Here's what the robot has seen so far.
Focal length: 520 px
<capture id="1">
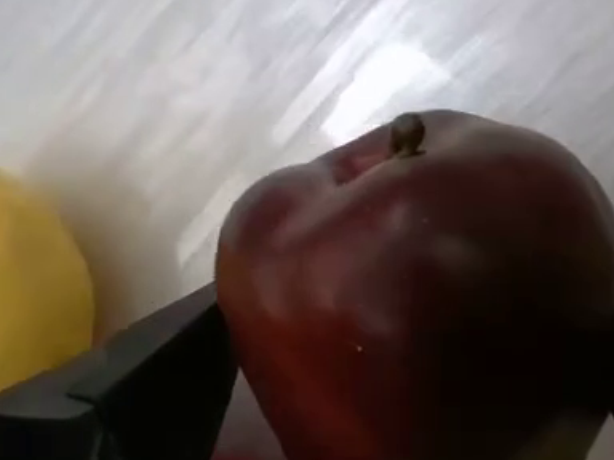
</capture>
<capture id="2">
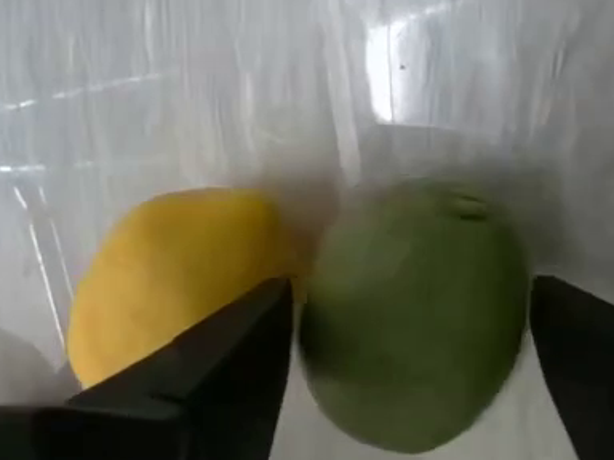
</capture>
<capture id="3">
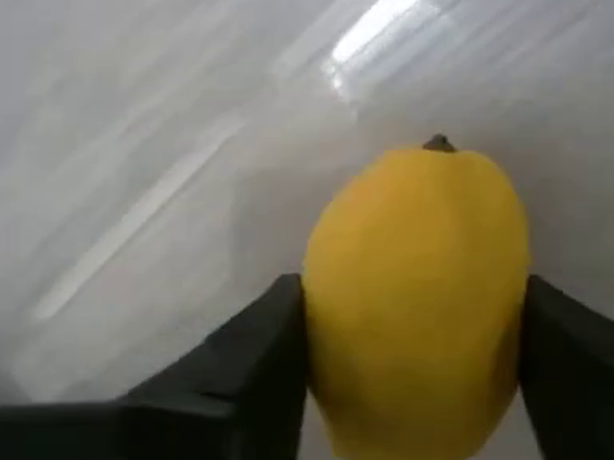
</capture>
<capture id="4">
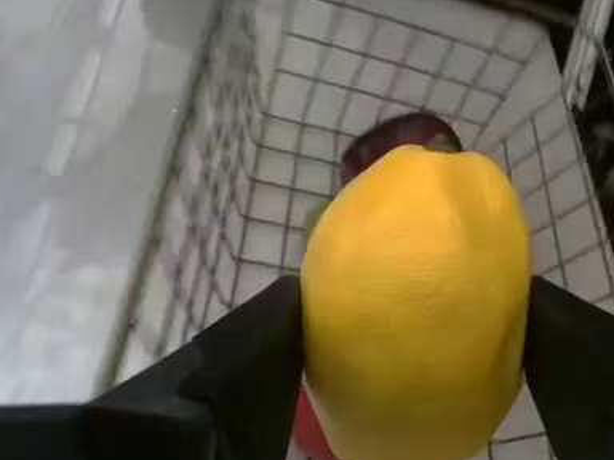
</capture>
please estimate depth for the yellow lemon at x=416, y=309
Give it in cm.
around 8.5 cm
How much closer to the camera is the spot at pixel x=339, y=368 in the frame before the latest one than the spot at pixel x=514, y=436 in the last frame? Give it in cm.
20.2 cm
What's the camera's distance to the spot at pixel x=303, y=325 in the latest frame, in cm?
around 9.9 cm
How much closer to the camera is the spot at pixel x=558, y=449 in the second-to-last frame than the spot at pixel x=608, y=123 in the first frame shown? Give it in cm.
3.6 cm
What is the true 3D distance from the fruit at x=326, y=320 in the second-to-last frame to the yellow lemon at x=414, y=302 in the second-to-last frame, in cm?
around 1.6 cm
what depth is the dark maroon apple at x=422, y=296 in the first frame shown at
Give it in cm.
around 6.1 cm
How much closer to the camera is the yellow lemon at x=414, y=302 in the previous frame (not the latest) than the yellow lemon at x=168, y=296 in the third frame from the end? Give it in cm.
2.2 cm
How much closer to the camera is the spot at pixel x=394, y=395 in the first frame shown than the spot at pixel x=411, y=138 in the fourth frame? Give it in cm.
25.3 cm
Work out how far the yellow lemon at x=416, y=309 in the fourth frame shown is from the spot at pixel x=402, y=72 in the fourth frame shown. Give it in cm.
around 38.1 cm
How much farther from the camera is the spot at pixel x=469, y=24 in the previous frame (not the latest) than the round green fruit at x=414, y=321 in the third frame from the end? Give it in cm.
3.2 cm
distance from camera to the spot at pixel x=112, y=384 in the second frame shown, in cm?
around 6.7 cm
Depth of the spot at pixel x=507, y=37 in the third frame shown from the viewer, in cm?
around 12.1 cm
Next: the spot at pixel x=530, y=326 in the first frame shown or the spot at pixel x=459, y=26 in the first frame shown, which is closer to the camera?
the spot at pixel x=530, y=326 in the first frame shown
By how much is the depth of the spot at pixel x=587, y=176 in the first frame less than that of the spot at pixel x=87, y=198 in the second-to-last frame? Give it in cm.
7.6 cm
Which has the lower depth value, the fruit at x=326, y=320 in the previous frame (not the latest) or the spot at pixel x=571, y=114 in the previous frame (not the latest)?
the fruit at x=326, y=320 in the previous frame (not the latest)
